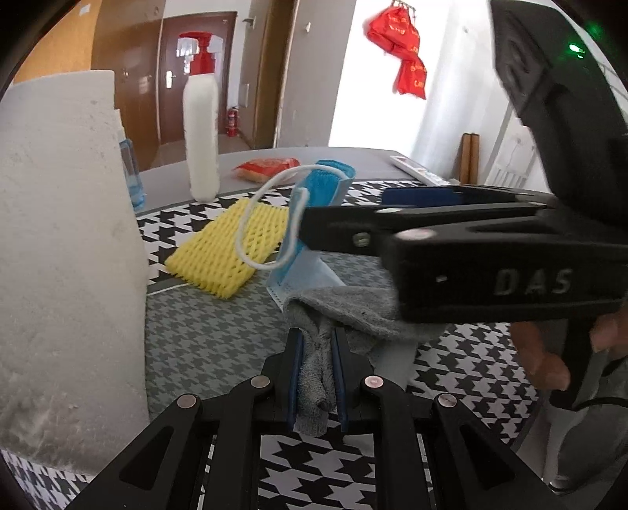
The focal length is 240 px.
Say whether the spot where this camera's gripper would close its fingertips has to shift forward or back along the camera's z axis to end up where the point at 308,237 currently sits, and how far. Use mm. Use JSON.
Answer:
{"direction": "back", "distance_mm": 29}

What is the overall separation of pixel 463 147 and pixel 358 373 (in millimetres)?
2364

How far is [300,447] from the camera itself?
0.103 m

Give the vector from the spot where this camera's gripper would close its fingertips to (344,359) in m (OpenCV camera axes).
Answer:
(0.012, 0.000, -0.038)

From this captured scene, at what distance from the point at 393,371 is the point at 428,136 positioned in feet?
6.268

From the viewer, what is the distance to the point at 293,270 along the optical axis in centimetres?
16.0

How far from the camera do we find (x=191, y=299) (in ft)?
0.519

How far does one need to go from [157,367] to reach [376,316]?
0.461 ft

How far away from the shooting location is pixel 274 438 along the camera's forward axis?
4.14 inches

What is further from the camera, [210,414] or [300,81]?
[300,81]

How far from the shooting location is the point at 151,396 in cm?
10.5

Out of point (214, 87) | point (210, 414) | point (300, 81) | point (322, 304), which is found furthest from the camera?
point (300, 81)

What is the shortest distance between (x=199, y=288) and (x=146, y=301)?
1.79 inches

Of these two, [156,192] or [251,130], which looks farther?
[251,130]

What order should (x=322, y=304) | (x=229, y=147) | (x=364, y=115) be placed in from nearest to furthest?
(x=322, y=304)
(x=364, y=115)
(x=229, y=147)

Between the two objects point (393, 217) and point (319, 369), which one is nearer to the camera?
point (393, 217)

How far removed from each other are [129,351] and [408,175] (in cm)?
47.8

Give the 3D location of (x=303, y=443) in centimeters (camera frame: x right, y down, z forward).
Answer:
(-0.7, 9.0, 10.5)

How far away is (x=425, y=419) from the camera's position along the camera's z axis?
0.202ft

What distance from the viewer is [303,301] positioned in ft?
0.435

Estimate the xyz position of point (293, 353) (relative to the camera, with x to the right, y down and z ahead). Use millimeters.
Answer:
(-9, 33, 95)

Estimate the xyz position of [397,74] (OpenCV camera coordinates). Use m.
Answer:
(0.481, -1.180, 1.008)

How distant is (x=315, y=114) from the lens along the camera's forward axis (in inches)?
49.39

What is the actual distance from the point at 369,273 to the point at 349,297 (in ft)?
0.219

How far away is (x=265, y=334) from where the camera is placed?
0.491 feet

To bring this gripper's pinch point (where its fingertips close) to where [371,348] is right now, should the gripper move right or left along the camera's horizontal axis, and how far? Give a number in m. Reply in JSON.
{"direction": "right", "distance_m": 0.034}

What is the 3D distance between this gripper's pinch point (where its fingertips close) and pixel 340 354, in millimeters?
37
